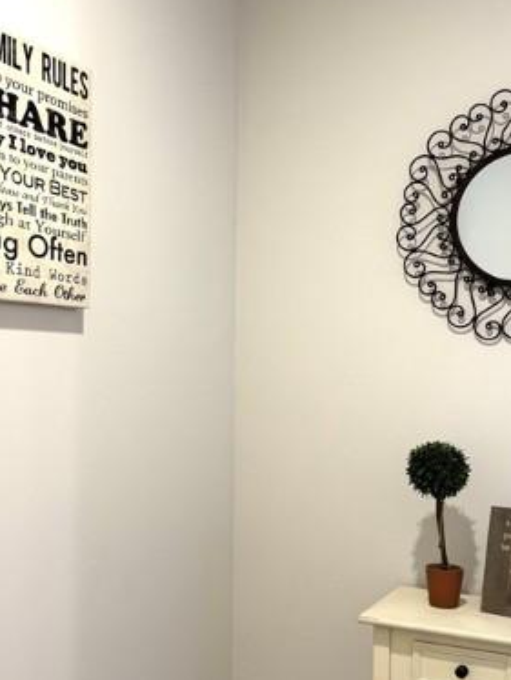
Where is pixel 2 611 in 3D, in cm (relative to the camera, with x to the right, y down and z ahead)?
(-47, 51, 183)

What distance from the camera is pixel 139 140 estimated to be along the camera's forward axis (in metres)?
2.27

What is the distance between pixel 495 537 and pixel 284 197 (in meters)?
1.04

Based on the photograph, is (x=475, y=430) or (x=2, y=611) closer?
(x=2, y=611)

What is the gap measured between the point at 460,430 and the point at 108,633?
3.25ft

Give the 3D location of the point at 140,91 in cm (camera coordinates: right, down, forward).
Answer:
(-26, -56, 228)

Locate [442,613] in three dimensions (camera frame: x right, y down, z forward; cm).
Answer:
(42, 62, 223)

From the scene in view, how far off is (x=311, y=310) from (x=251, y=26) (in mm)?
791

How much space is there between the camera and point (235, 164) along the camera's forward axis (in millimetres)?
2728

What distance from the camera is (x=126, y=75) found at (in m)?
2.23

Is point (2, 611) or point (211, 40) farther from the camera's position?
point (211, 40)

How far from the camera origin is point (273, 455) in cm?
268

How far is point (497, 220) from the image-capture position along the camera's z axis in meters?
2.40

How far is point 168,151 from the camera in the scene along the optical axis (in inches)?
94.4

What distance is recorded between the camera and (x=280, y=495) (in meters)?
2.67

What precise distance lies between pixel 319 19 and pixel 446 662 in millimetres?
1641

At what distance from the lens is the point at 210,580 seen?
2592 millimetres

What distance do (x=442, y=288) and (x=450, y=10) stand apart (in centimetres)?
69

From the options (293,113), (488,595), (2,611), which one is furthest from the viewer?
(293,113)

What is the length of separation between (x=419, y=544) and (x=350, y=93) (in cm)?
117

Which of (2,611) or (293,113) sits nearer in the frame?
(2,611)

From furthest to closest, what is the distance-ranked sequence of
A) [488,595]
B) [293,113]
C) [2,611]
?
[293,113] → [488,595] → [2,611]

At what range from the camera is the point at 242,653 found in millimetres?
2707
